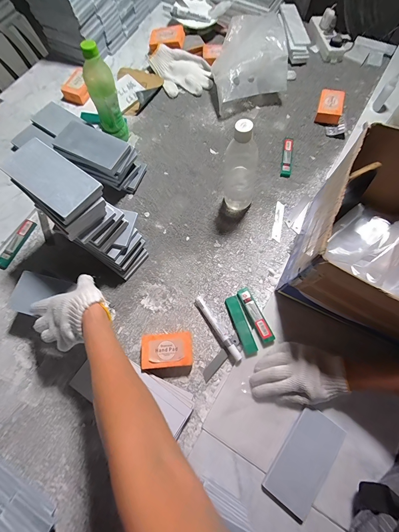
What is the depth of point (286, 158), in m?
0.662
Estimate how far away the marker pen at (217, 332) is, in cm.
50.9
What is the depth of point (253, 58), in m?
0.662
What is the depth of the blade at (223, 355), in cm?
50.0
